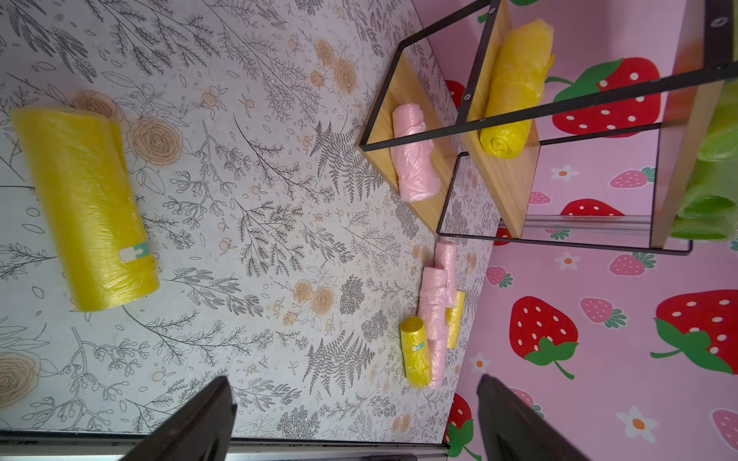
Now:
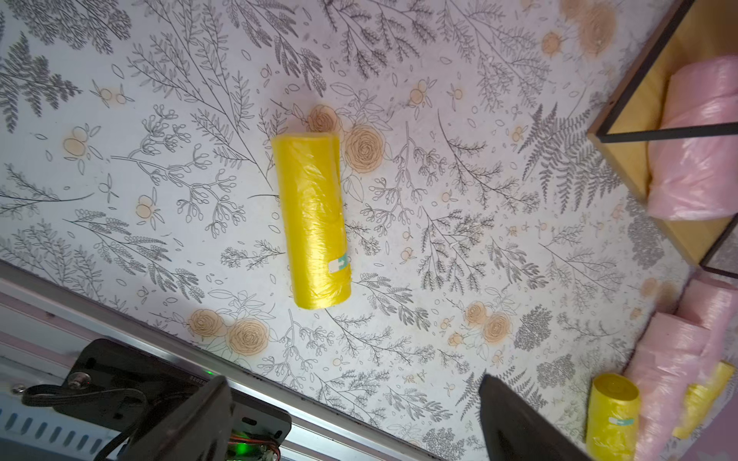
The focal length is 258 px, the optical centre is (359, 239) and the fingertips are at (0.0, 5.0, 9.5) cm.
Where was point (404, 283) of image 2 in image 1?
[228, 273]
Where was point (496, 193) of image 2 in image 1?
[299, 187]
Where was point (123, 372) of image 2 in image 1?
out of view
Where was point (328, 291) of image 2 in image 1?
[124, 283]
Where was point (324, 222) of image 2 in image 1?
[105, 205]
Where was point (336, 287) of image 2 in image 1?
[135, 278]
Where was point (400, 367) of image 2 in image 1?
[239, 359]
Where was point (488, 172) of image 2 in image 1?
[289, 170]
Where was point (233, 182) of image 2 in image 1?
out of view
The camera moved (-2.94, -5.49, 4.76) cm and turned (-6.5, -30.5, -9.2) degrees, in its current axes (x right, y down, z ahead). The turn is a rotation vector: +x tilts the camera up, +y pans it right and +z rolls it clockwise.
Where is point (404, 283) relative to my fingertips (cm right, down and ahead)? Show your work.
Match in image 1: (228, 273)
Lens distortion: small
Corrected for the turn = (228, 273) rotated by (6.5, 30.5, 9.2) degrees = (374, 232)
Disparity in y = 232 − 283 = -51 px
Pixels from centre = 232 − 239 = -7 px
Depth = (focal length × move down − pixels from centre × move ahead) / disparity = (258 × (-5.49) − (-7) × 4.76) / (-51) = (-1416.42 − (-33.32)) / (-51) = -1383.1 / (-51) = 27.1 cm
Right of the camera ≈ 4.8 cm
Down from the camera ≈ 4.4 cm
Offset = (right, down, depth) − fingertips = (4.8, 4.4, 27.1) − (0.0, 5.0, 9.5) = (4.8, -0.6, 17.6) cm
Between the fingers? no
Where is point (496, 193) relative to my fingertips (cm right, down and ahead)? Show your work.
Match in image 1: (299, 187)
Lens distortion: small
Corrected for the turn = (299, 187) rotated by (6.5, 30.5, 9.2) degrees = (452, 155)
Disparity in x = 452 − 496 = -44 px
Pixels from centre = 452 − 359 = 93 px
Depth = (focal length × move right − pixels from centre × move ahead) / disparity = (258 × (-2.94) − 93 × 4.76) / (-44) = (-758.52 − 442.68) / (-44) = -1201.2 / (-44) = 27.3 cm
Right of the camera ≈ 14.5 cm
Down from the camera ≈ -4.6 cm
Offset = (right, down, depth) − fingertips = (14.5, -4.6, 27.3) − (0.0, 5.0, 9.5) = (14.5, -9.6, 17.8) cm
Between the fingers? no
